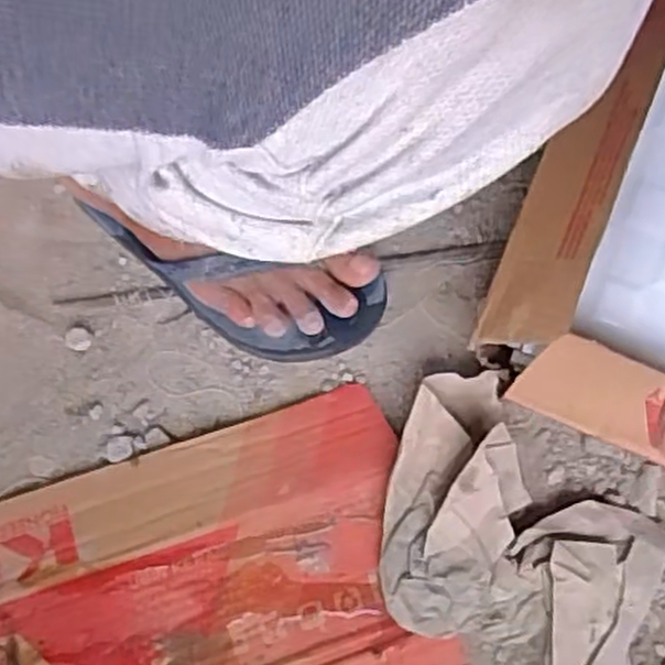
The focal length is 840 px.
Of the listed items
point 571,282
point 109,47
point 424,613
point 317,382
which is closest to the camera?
point 109,47

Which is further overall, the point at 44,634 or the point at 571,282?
the point at 44,634

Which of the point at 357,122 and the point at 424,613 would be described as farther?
the point at 424,613

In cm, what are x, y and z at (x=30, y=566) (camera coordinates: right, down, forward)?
(-19.2, 14.8, 54.3)

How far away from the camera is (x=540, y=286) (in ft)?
1.58

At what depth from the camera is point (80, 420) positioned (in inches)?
22.53

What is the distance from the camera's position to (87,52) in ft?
0.66

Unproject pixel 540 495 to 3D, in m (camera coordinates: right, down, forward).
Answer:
(0.140, 0.110, 0.563)

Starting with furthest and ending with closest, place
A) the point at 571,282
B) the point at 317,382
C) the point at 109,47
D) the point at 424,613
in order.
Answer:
the point at 317,382 → the point at 424,613 → the point at 571,282 → the point at 109,47

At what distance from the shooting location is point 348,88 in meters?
0.18

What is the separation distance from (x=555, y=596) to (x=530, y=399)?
0.13m

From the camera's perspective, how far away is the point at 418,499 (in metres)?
0.54

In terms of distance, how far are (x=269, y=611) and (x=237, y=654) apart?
0.03 metres

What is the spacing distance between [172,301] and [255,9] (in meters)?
0.43

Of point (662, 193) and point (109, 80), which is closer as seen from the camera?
point (109, 80)

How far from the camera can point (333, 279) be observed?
555mm

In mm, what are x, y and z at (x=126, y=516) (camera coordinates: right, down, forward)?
(-133, 119, 550)

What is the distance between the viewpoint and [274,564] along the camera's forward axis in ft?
1.79

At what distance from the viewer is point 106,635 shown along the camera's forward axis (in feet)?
1.75

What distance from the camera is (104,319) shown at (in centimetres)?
58.3

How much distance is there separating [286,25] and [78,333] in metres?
0.44

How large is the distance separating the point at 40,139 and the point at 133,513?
357 mm

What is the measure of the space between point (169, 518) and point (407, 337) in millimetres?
200
